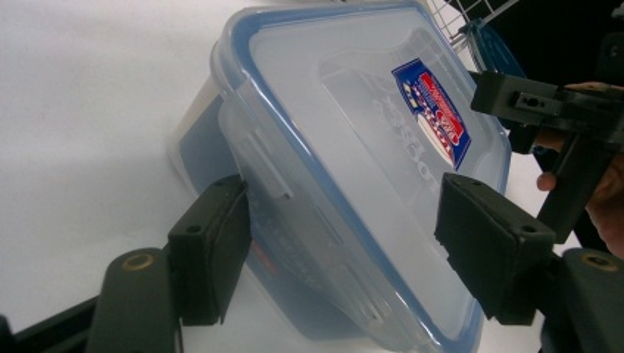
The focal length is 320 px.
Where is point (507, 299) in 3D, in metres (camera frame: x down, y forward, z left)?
(0.025, 0.065, -0.040)

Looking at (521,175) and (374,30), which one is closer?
(374,30)

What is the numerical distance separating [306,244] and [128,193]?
0.08m

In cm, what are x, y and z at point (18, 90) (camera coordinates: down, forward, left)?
(-3.0, 10.9, 10.1)

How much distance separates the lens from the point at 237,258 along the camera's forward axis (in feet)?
0.26

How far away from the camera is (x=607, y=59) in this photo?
0.21m

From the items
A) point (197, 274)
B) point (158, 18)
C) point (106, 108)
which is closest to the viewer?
point (197, 274)

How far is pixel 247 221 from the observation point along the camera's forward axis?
0.09 meters

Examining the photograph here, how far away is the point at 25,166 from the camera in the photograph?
10.3 centimetres

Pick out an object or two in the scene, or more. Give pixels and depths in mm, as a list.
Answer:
- box (353, 147): 95 mm

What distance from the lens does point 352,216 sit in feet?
0.25

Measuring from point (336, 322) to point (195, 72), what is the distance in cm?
13.1

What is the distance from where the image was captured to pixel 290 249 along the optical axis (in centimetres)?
9.3

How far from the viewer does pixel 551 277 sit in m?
0.06

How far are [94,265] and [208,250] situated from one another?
6.8cm

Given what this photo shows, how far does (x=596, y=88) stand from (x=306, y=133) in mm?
214

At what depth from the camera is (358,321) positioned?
87mm

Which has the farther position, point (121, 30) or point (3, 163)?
point (121, 30)
